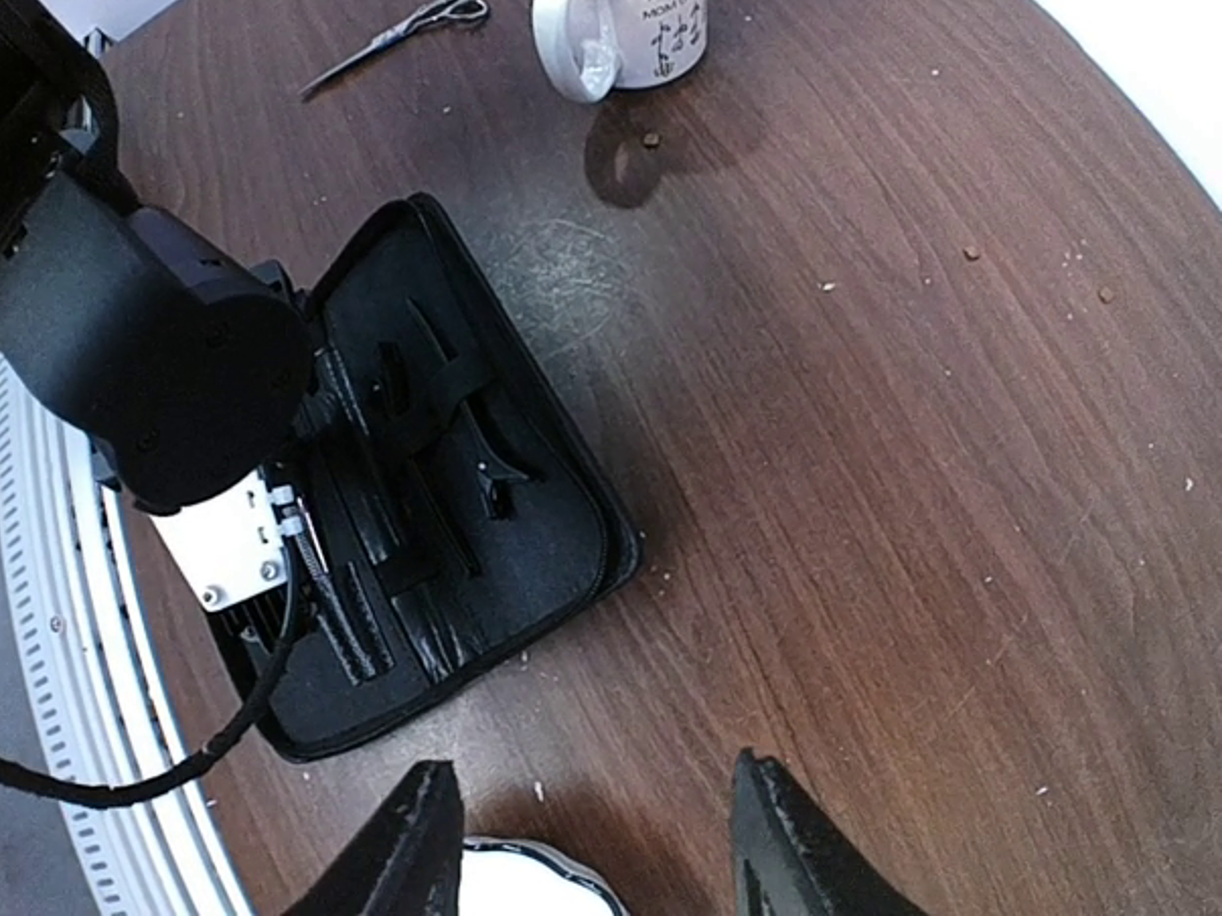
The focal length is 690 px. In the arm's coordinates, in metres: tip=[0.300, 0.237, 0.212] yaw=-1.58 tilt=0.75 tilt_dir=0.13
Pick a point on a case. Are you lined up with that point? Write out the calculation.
Case: pixel (473, 525)
Going straight down, the gripper lands at: (651, 699)
Gap right in the image ≈ -0.075 m
Gap up in the image ≈ 0.076 m
Image right, in the arm's axes = (cos(yaw), sin(yaw)) = (cos(-1.58), sin(-1.58)) = (-0.009, -1.000)
Image up, in the arm's axes = (-sin(yaw), cos(yaw)) = (1.000, -0.009)
Move = gap right × image right + gap up × image up = -0.075 × (-0.009, -1.000) + 0.076 × (1.000, -0.009) = (0.077, 0.074) m
Goal = tip + move = (0.300, 0.237) + (0.077, 0.074) = (0.377, 0.311) m
Distance to move = √(0.077² + 0.074²) = 0.107 m
Lined up (within 0.02 m)? 0.107 ≥ 0.02, so no
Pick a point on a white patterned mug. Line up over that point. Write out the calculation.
White patterned mug: pixel (621, 9)
Going straight down, the gripper lands at: (651, 699)
Gap right in the image ≈ 0.004 m
Gap up in the image ≈ 0.319 m
Image right, in the arm's axes = (cos(yaw), sin(yaw)) = (cos(-1.58), sin(-1.58)) = (-0.009, -1.000)
Image up, in the arm's axes = (-sin(yaw), cos(yaw)) = (1.000, -0.009)
Move = gap right × image right + gap up × image up = 0.004 × (-0.009, -1.000) + 0.319 × (1.000, -0.009) = (0.319, -0.007) m
Goal = tip + move = (0.300, 0.237) + (0.319, -0.007) = (0.619, 0.230) m
Distance to move = √(0.319² + (-0.007)²) = 0.319 m
Lined up before the move (within 0.02 m)? 0.319 ≥ 0.02, so no
